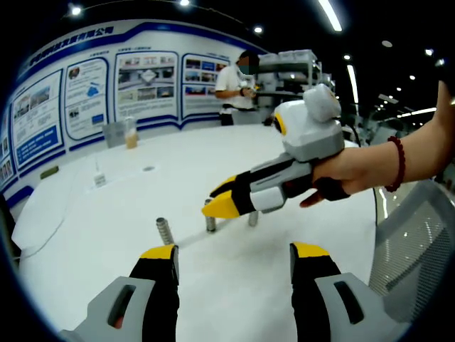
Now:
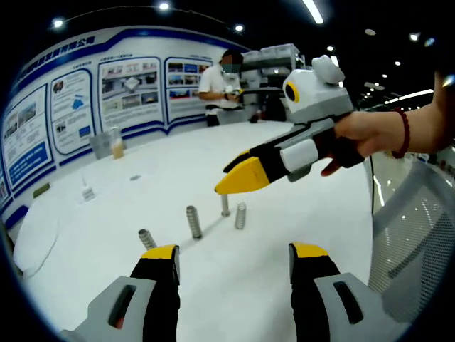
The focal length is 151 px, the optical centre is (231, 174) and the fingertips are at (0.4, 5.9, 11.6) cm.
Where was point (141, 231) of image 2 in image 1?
[159, 219]
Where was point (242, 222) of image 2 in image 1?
[255, 220]
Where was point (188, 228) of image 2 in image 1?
[203, 220]
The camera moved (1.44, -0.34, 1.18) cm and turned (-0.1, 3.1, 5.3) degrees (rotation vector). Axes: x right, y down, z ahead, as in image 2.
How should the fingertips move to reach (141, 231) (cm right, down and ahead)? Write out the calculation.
In image 1: (159, 219)
Lens distortion: too large to triangulate
Depth ≈ 15.0 cm
Right of the camera ≈ -10.8 cm
Down from the camera ≈ 6.8 cm
From the fingertips = (right, down, depth) - fingertips = (-10.8, 6.8, 15.0) - (0.4, 5.9, 11.6) = (-11.2, 0.9, 3.4) cm
Would closing now pinch that exact spot? no
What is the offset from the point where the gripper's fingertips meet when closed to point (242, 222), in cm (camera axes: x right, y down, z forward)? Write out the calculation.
In image 1: (255, 220)
Lens distortion: small
Corrected for the turn = (255, 220) rotated by (0.1, -3.1, -5.3) degrees = (251, 217)
Disparity in x = 251 - 242 = 9 px, too small to triangulate
Depth ≈ 23.5 cm
Right of the camera ≈ 1.8 cm
Down from the camera ≈ 7.8 cm
From the fingertips = (right, down, depth) - fingertips = (1.8, 7.8, 23.5) - (0.4, 5.9, 11.6) = (1.4, 1.9, 11.9) cm
Would closing now pinch that exact spot? no
